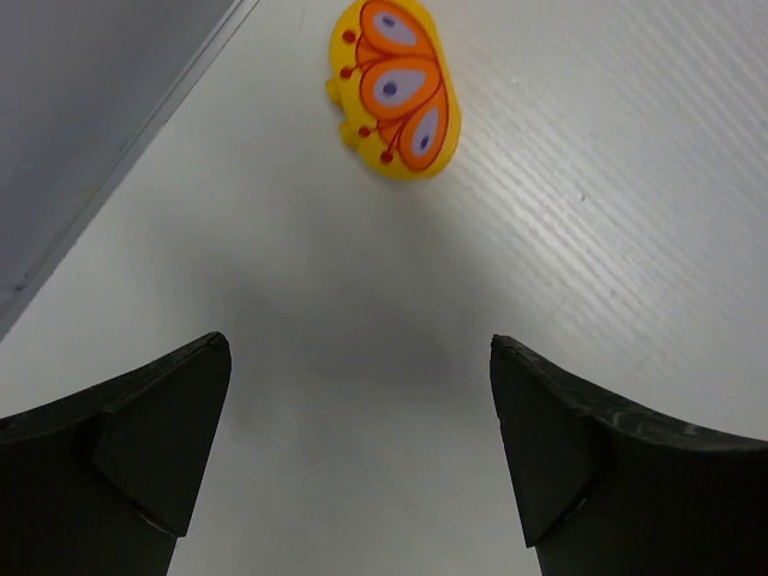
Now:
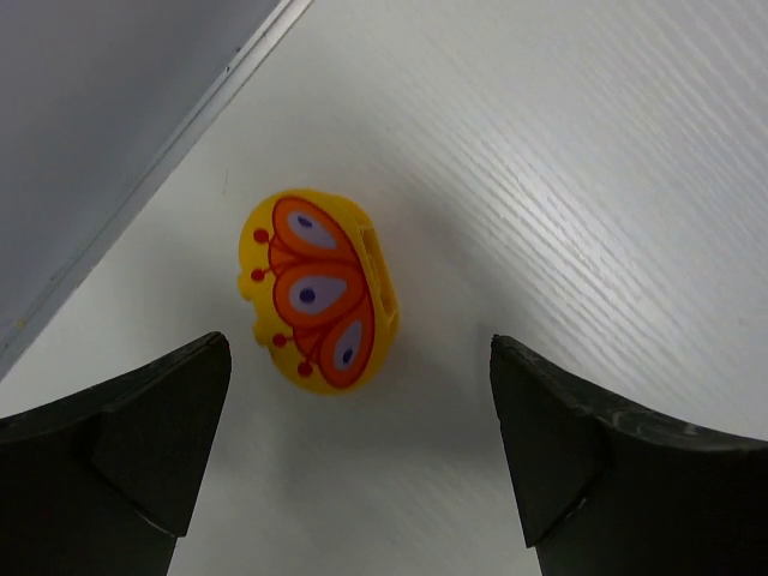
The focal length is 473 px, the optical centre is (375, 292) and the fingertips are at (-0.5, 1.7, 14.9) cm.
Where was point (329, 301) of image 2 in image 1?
[409, 93]
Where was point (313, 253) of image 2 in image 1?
[396, 50]
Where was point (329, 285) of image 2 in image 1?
[409, 77]
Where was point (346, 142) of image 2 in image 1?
out of view
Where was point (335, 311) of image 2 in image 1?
[414, 101]
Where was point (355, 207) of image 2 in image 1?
[428, 12]
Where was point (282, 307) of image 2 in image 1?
[368, 101]
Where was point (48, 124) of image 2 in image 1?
out of view
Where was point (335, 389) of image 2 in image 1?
[412, 173]
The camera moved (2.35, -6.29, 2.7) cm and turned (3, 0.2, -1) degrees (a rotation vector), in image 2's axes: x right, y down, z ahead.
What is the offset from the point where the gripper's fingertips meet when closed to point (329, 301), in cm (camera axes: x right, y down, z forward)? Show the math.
In image 1: (409, 93)
Lens distortion: small
With the camera's turn undone = (409, 93) rotated by (-3, -0.2, 1) degrees = (410, 122)
Disparity in y = 122 - 301 = -179 px
Pixels from centre = 122 - 292 = -170 px
Depth = (focal length · move down - pixels from centre · move ahead) / disparity = (473 · (-6.29) - (-170) · 2.7) / (-179) = (-2975.17 - (-459)) / (-179) = -2516.17 / (-179) = 14.1 cm
Right of the camera = (x - centre x) · depth / focal length = (329 - 375) · 14.1 / 473 = -1.4 cm
Down from the camera = (y - centre y) · depth / focal length = (301 - 292) · 14.1 / 473 = 0.3 cm
From the fingertips = (right, down, depth) - fingertips = (-1.4, 0.3, 14.1) - (-0.5, 1.7, 14.9) = (-0.9, -1.4, -0.8) cm
Would the fingertips close on that exact spot? maybe
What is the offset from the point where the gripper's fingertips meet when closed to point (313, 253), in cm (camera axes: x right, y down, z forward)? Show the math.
In image 1: (396, 50)
Lens distortion: small
With the camera's turn undone = (396, 50) rotated by (-3, -0.2, 1) degrees = (398, 81)
Disparity in y = 81 - 253 = -172 px
Pixels from centre = 81 - 292 = -211 px
Depth = (focal length · move down - pixels from centre · move ahead) / disparity = (473 · (-6.29) - (-211) · 2.7) / (-172) = (-2975.17 - (-569.7)) / (-172) = -2405.47 / (-172) = 14.0 cm
Right of the camera = (x - centre x) · depth / focal length = (313 - 375) · 14.0 / 473 = -1.8 cm
Down from the camera = (y - centre y) · depth / focal length = (253 - 292) · 14.0 / 473 = -1.2 cm
From the fingertips = (right, down, depth) - fingertips = (-1.8, -1.2, 14.0) - (-0.5, 1.7, 14.9) = (-1.3, -2.9, -0.9) cm
Would the fingertips close on that exact spot? no
